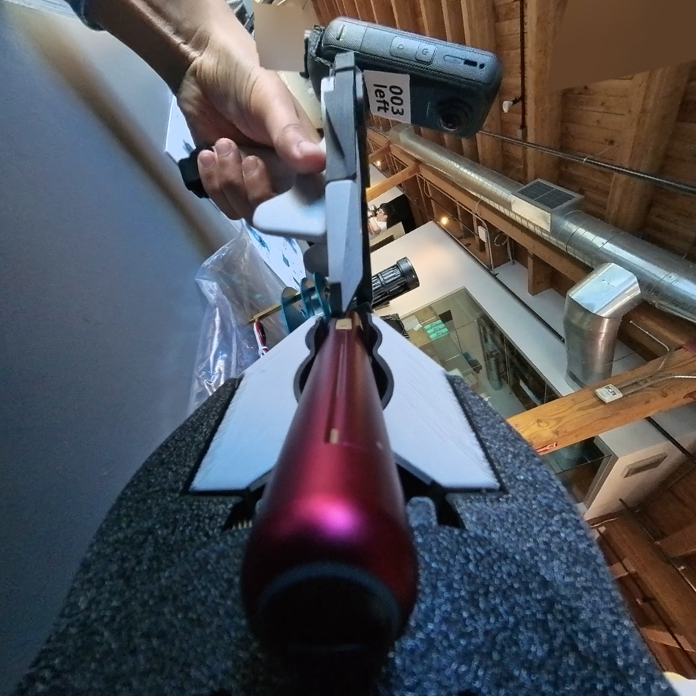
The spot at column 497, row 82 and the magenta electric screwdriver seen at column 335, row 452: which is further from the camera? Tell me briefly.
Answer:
The more distant is the spot at column 497, row 82.
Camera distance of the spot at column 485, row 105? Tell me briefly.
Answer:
It's about 7.0 inches away.
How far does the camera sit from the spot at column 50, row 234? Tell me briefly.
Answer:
About 4.8 inches from the camera.
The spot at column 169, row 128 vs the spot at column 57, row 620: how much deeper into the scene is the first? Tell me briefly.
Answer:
8.1 inches, approximately.
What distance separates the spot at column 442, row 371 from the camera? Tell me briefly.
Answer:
I'd estimate 3.8 inches.
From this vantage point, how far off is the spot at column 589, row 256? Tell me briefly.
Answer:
It's 107.2 inches away.
